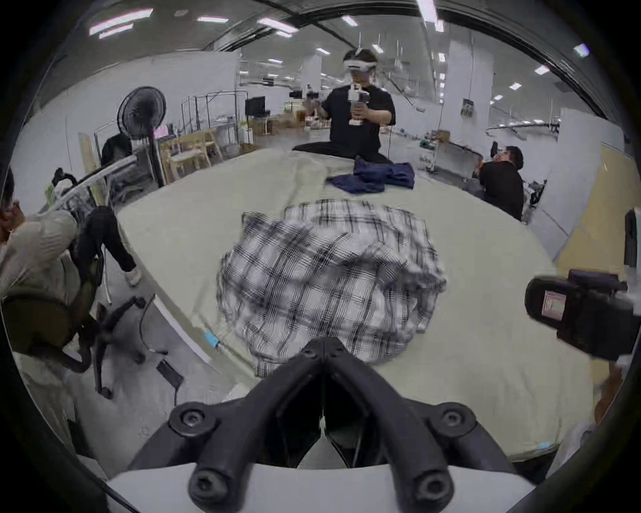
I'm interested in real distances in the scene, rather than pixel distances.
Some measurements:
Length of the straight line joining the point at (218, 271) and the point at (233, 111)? 514.4 cm
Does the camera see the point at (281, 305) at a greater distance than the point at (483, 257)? no
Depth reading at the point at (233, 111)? 340.9 cm
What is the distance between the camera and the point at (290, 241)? 20.3 cm
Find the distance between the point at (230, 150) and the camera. 317.8 cm
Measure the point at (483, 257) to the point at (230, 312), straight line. 61.4 cm
